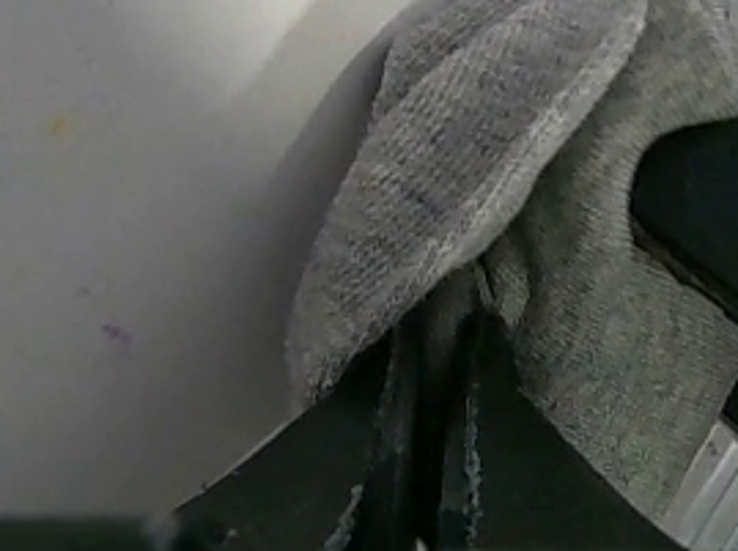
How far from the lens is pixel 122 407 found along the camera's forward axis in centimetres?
12.6

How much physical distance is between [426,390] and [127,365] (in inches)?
1.34

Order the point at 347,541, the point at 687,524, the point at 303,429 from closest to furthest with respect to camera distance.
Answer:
1. the point at 347,541
2. the point at 303,429
3. the point at 687,524

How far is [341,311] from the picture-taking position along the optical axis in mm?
121

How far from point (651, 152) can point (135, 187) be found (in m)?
0.064

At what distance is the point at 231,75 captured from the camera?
117 mm

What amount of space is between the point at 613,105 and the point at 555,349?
3.4 centimetres

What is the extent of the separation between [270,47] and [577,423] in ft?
0.218

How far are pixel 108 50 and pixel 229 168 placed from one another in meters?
0.022

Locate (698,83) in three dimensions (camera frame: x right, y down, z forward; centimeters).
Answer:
(4.3, -2.5, 13.6)

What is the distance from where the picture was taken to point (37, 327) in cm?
11.3

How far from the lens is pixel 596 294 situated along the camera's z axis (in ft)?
0.466

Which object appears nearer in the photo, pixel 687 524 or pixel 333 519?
pixel 333 519

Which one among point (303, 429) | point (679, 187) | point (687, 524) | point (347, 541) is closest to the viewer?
point (347, 541)

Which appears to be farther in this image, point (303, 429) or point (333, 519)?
point (303, 429)

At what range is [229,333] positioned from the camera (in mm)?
134

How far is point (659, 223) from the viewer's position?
132mm

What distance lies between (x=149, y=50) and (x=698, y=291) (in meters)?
0.075

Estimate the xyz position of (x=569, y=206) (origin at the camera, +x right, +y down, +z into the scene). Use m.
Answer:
(0.026, -0.009, 0.138)

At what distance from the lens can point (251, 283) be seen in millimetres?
133

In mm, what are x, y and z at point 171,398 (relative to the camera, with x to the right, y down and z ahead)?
(-23, 14, 131)

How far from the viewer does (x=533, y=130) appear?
0.120m
